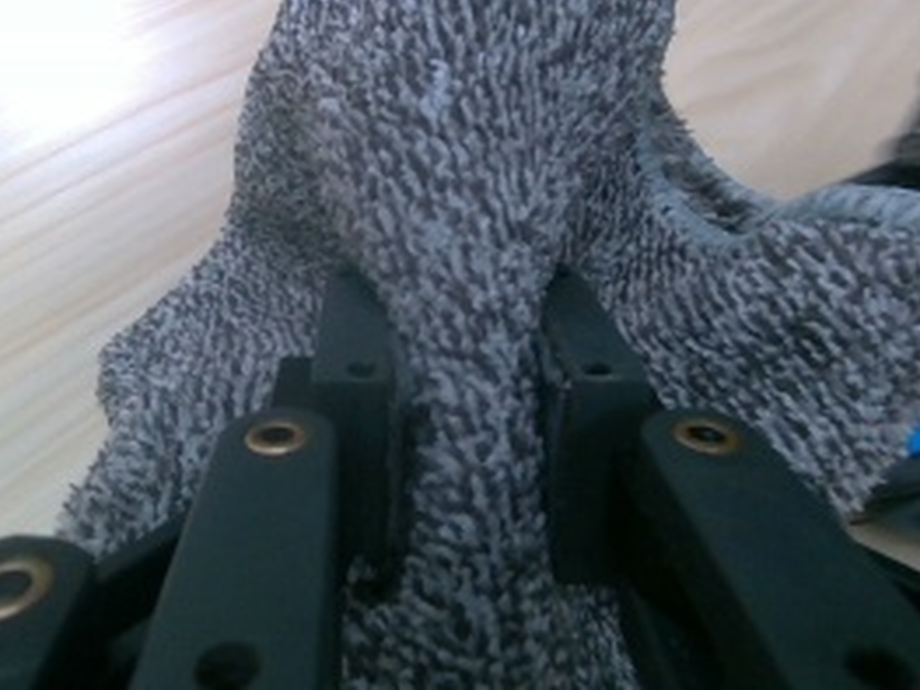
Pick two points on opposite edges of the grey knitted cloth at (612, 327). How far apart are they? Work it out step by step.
Real size ~ 9.7 cm
Edge pixels: (236, 162), (902, 454)
Size in the image = sqrt((902 - 236)**2 + (454 - 162)**2) = 727 px
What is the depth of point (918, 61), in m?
0.290
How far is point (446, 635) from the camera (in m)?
0.077
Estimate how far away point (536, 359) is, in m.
0.083
